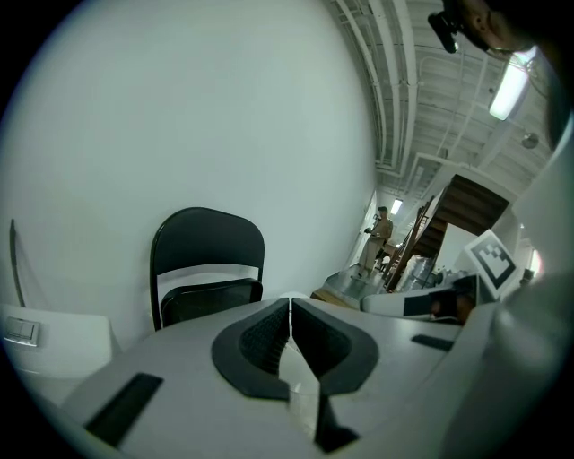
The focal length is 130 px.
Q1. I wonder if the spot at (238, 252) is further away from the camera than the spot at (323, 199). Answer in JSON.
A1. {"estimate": false}

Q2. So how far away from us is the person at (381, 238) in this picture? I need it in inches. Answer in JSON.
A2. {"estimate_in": 110.4}

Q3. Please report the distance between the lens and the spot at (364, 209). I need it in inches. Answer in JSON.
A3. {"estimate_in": 98.1}

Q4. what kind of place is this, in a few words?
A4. Indoor workspace with exposed ceiling pipes

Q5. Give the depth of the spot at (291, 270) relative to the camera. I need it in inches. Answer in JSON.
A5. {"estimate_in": 40.2}

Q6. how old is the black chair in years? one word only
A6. Unknown

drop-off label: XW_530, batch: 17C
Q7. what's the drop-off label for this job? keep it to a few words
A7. Drop-off label is XW_530

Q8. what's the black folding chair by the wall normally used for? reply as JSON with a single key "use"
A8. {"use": "sitting on"}

